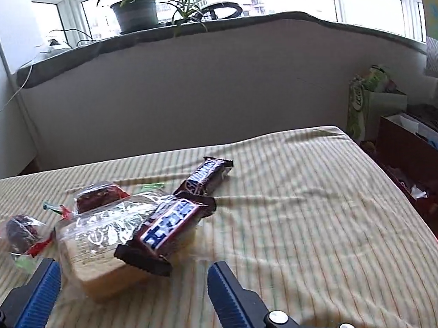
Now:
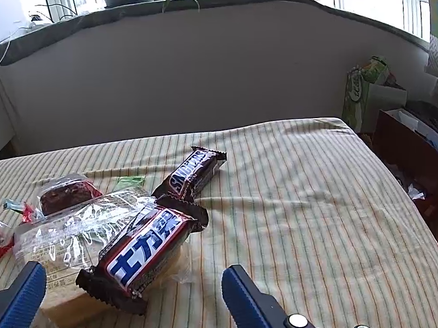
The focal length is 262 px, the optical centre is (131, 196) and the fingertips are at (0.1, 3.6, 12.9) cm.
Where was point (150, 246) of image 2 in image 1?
[172, 223]
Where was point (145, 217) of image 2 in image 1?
[166, 204]
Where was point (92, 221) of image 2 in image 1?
[123, 214]
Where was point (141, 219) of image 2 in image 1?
[164, 206]
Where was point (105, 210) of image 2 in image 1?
[133, 206]
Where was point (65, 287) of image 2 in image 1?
[101, 264]
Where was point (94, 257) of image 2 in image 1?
[126, 238]
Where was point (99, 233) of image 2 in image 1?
[130, 221]
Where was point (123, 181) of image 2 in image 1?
[146, 187]
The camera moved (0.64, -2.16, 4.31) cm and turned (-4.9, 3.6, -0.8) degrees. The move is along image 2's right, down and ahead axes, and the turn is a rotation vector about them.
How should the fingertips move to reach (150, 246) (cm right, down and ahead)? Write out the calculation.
In image 1: (172, 223)
Lens distortion: small
Corrected for the turn = (172, 223) rotated by (4.9, -3.6, 0.8) degrees = (155, 201)
Shift in y = 201 - 246 = -45 px
Pixels from centre = 201 - 196 = 5 px
Depth = (focal length * move down - pixels from centre * move ahead) / shift = (262 * (-2.16) - 5 * 4.31) / (-45) = (-565.92 - 21.55) / (-45) = -587.47 / (-45) = 13.1 cm
Right of the camera = (x - centre x) * depth / focal length = (150 - 131) * 13.1 / 262 = 1.0 cm
Down from the camera = (y - centre y) * depth / focal length = (246 - 196) * 13.1 / 262 = 2.5 cm
Offset = (right, down, depth) - fingertips = (1.0, 2.5, 13.1) - (0.1, 3.6, 12.9) = (0.9, -1.1, 0.2) cm
Between the fingers? maybe
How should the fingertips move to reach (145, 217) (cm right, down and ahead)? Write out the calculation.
In image 1: (166, 204)
Lens distortion: small
Corrected for the turn = (166, 204) rotated by (4.9, -3.6, 0.8) degrees = (149, 182)
Shift in y = 182 - 217 = -35 px
Pixels from centre = 182 - 196 = -14 px
Depth = (focal length * move down - pixels from centre * move ahead) / shift = (262 * (-2.16) - (-14) * 4.31) / (-35) = (-565.92 - (-60.34)) / (-35) = -505.58 / (-35) = 14.4 cm
Right of the camera = (x - centre x) * depth / focal length = (145 - 131) * 14.4 / 262 = 0.8 cm
Down from the camera = (y - centre y) * depth / focal length = (217 - 196) * 14.4 / 262 = 1.2 cm
Offset = (right, down, depth) - fingertips = (0.8, 1.2, 14.4) - (0.1, 3.6, 12.9) = (0.7, -2.4, 1.5) cm
Between the fingers? no
